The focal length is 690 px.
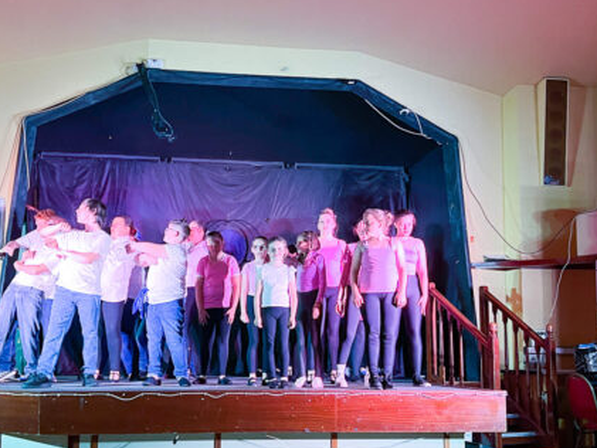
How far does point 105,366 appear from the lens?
7.88 metres

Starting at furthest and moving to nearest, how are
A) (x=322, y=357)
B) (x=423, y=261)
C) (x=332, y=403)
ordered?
(x=322, y=357), (x=423, y=261), (x=332, y=403)

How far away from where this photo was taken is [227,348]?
668 cm

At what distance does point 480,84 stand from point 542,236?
6.28 feet

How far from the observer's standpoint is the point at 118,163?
8354mm

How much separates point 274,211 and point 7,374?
12.2 ft

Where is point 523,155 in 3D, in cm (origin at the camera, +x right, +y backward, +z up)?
(260, -816, 78)

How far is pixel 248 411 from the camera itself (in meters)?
5.37

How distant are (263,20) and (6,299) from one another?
379 cm

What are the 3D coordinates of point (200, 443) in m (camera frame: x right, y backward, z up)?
(-0.79, -5.46, -1.78)

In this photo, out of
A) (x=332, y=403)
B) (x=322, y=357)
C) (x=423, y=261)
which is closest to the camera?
(x=332, y=403)

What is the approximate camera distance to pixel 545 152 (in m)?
8.13

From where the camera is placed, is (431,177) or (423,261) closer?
(423,261)

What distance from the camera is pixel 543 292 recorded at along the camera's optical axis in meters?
8.02

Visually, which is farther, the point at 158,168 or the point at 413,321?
the point at 158,168

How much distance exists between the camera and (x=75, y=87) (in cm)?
756

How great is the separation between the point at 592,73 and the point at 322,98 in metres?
3.06

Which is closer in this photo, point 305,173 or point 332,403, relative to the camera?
point 332,403

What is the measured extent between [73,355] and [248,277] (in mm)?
2472

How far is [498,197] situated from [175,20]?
4141 millimetres

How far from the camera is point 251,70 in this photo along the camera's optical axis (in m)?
7.79

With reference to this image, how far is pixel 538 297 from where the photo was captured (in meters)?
8.00

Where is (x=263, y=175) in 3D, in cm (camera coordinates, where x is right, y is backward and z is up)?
(-45, -866, 60)
